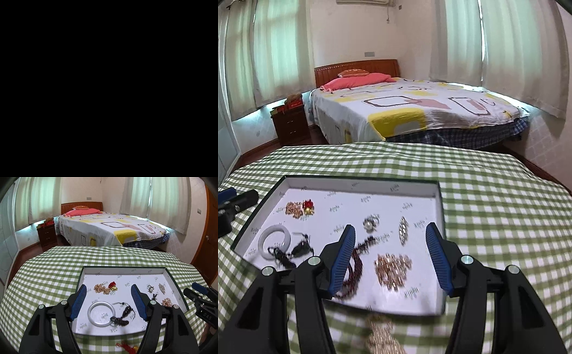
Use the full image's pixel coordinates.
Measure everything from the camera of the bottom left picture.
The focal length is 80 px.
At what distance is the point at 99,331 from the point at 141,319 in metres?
0.109

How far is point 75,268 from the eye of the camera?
315mm

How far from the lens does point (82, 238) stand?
79.9cm

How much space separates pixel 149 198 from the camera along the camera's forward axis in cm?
119.9

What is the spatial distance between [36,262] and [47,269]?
12.4 centimetres

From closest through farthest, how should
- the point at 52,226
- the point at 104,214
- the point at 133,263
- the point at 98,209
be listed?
the point at 133,263 < the point at 52,226 < the point at 104,214 < the point at 98,209

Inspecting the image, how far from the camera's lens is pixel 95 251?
16.81 inches

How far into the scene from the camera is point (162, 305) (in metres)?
0.203

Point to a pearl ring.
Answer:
(150, 289)

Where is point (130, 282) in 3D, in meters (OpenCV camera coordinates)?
(0.071, 0.059, 0.276)

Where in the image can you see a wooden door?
[208, 238]

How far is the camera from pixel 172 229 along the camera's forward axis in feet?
3.894

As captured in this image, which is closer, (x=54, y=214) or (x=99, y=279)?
(x=99, y=279)

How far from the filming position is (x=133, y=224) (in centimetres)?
90.6

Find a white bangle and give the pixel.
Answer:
(89, 313)

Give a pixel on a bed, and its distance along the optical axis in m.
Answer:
[109, 229], 0.549 m

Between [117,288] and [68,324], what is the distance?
213 mm

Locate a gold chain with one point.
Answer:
(101, 288)

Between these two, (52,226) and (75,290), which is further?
(52,226)

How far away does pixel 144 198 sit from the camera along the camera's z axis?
1233 millimetres

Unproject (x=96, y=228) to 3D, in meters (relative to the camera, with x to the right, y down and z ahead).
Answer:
(-0.097, -0.276, 0.589)

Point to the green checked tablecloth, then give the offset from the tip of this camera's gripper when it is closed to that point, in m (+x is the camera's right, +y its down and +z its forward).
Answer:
(47,272), offset (-0.254, -0.004, 0.150)

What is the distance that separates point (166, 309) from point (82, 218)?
1.261 m
